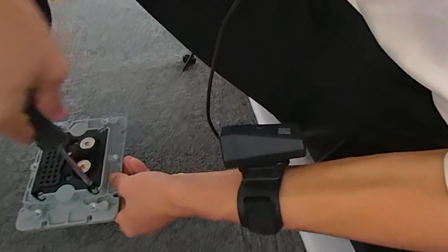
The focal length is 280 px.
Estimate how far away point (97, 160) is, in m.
0.344
